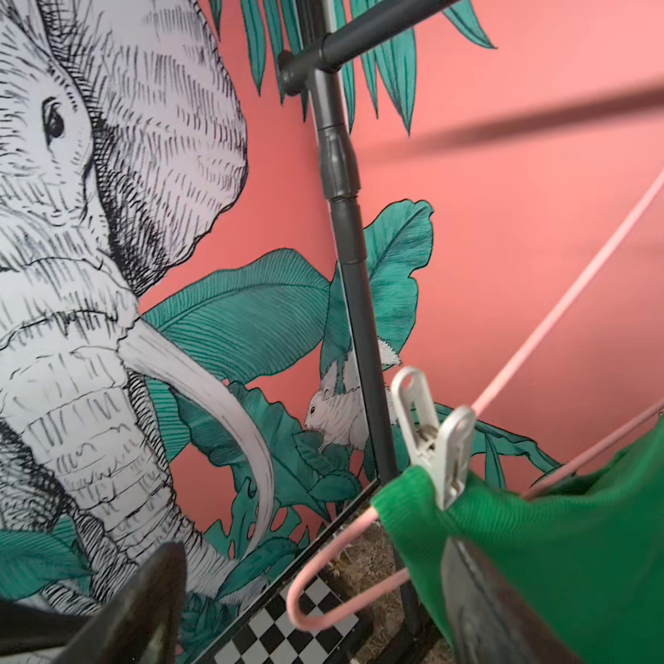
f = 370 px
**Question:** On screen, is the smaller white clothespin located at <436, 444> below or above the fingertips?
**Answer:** Above

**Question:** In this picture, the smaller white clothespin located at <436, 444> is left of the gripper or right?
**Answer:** Right

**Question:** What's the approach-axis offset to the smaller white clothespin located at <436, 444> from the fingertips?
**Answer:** 3.2 cm

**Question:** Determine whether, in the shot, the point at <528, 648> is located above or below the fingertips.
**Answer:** Below

